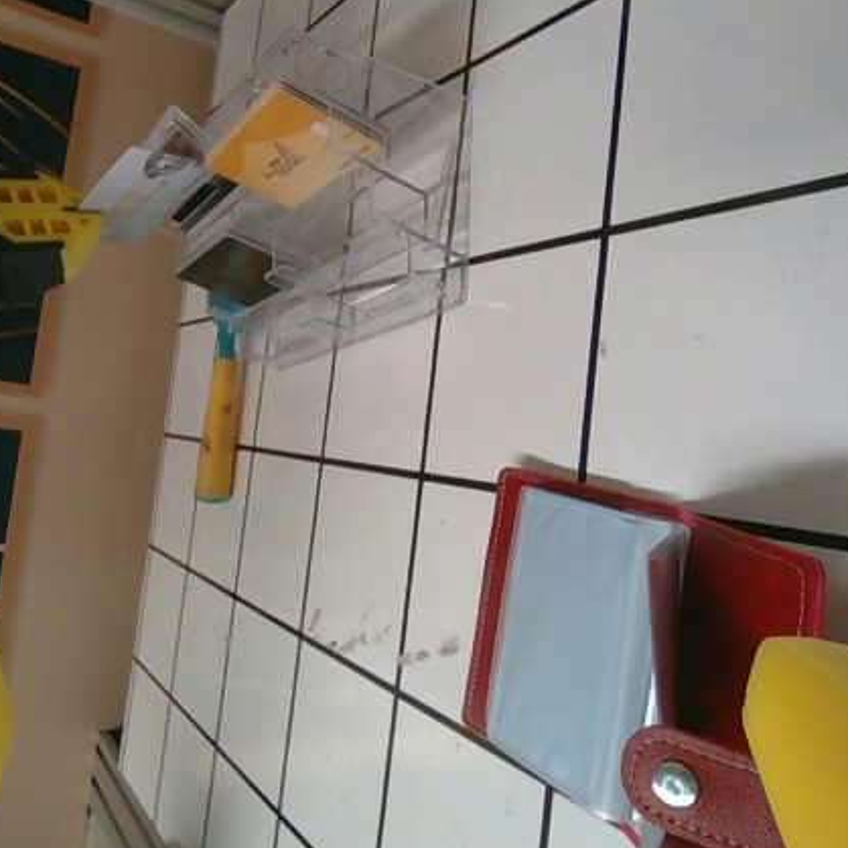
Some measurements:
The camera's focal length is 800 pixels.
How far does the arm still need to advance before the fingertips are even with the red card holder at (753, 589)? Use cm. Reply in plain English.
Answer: The forward offset of the red card holder at (753, 589) from the gripper's fingertips along the approach axis is 11 cm.
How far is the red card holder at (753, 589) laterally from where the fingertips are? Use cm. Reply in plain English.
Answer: The side offset from the fingertips to the red card holder at (753, 589) works out to 11 cm right.
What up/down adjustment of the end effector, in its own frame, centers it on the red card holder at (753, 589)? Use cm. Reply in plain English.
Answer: The up/down offset of the red card holder at (753, 589) from the tool axis, in the end effector's frame, is 8 cm down.
